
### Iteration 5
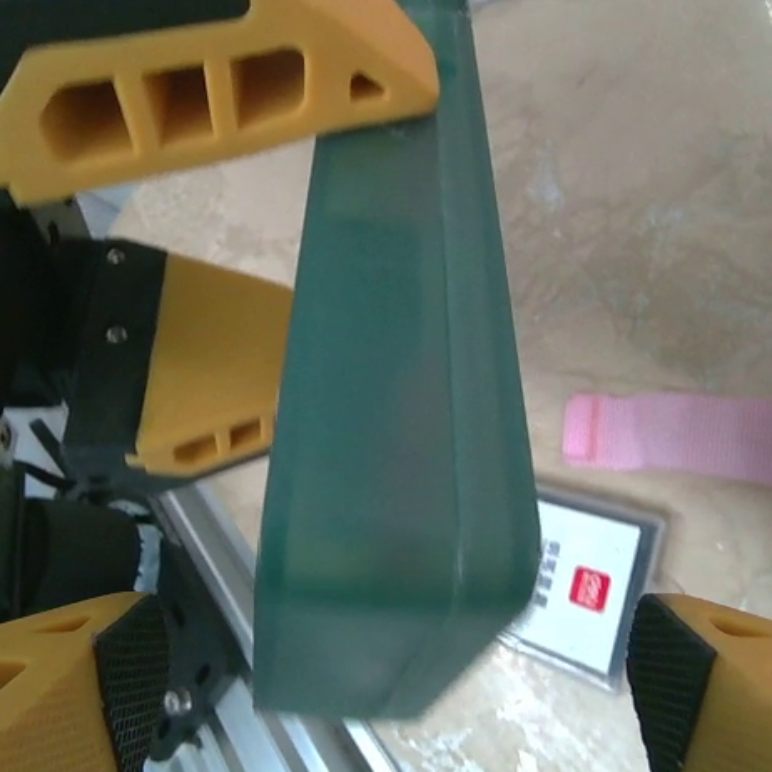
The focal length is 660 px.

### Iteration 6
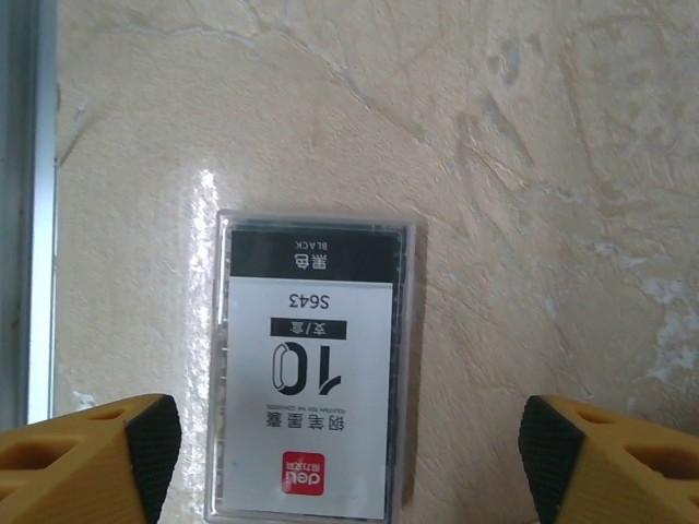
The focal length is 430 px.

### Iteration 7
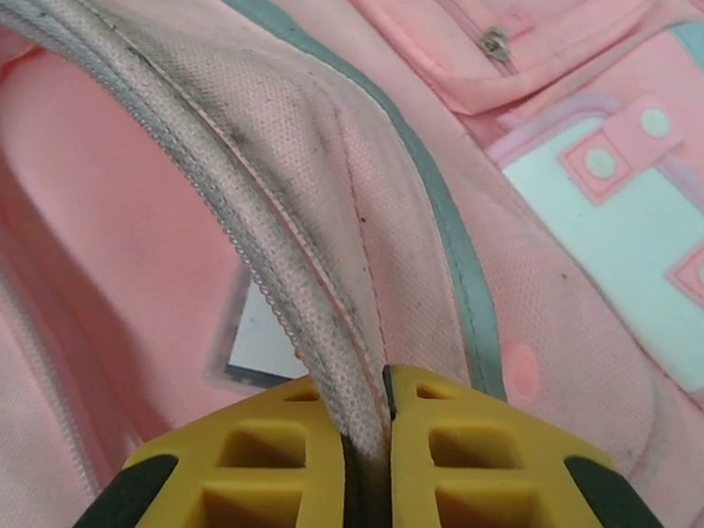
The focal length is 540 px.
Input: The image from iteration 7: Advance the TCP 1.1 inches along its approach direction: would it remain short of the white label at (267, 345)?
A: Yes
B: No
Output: A: Yes
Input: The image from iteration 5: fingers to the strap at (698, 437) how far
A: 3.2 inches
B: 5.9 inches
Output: B: 5.9 inches
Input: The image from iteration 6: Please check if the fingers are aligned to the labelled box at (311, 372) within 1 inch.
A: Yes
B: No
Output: A: Yes
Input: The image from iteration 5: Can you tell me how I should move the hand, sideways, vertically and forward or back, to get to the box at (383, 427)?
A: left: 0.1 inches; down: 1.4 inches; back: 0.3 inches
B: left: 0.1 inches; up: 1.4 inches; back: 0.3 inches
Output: B: left: 0.1 inches; up: 1.4 inches; back: 0.3 inches
